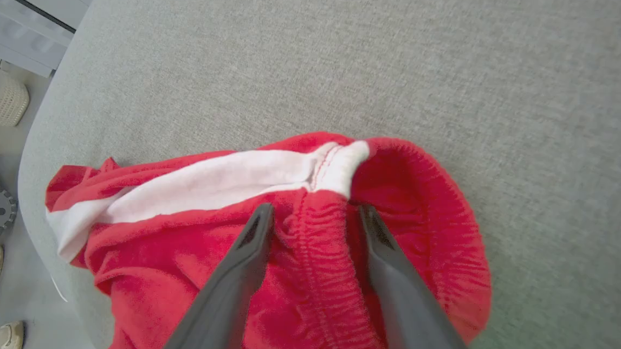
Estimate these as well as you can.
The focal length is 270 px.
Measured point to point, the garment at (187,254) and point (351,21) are 16.0 cm apart.
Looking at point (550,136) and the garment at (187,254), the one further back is the garment at (187,254).
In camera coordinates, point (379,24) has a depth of 14.8 cm.
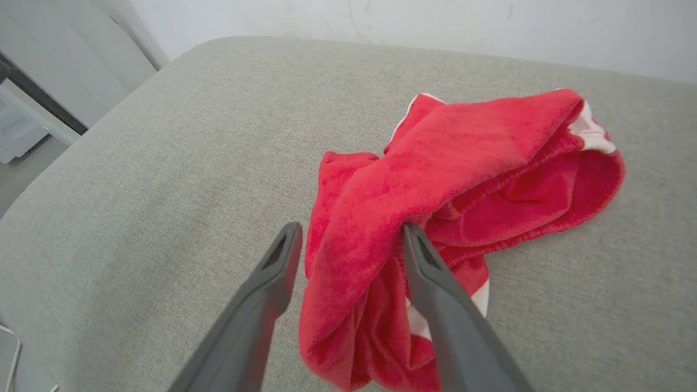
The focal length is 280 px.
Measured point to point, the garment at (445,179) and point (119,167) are 35.2 cm apart.
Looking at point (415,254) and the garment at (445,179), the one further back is the garment at (445,179).
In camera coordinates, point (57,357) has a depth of 20.8 cm.
